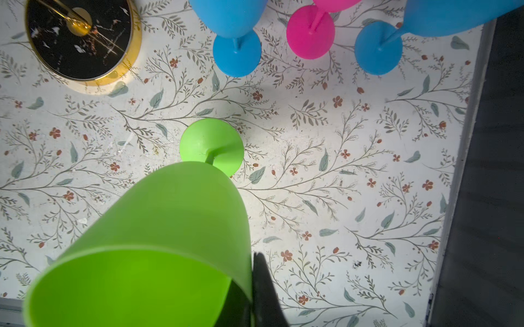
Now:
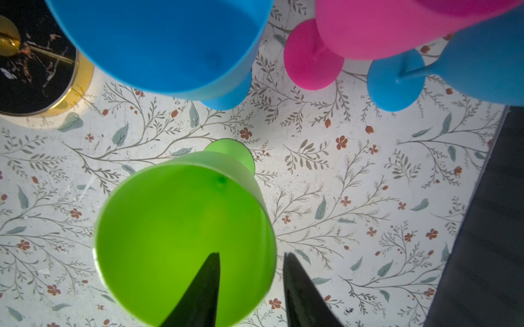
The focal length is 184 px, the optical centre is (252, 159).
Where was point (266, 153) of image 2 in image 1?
[274, 112]
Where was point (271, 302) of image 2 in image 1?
[283, 253]
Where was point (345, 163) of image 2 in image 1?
[342, 120]
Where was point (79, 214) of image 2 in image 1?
[118, 167]
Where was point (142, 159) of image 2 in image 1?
[172, 118]
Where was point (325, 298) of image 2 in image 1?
[333, 251]
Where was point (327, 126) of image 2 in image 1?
[324, 88]
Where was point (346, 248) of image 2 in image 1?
[349, 198]
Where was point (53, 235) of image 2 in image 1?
[94, 186]
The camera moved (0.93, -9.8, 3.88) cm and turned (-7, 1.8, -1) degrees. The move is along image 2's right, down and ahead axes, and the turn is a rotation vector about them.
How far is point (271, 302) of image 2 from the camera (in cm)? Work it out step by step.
Same point in image 1: (283, 253)
Lens distortion: small, but non-square pixels can throw off triangulation
Estimated depth ~ 28.6 cm
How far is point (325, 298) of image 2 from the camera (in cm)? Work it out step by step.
Same point in image 1: (333, 251)
Lens distortion: small, but non-square pixels can throw off triangulation
Estimated depth ~ 28.8 cm
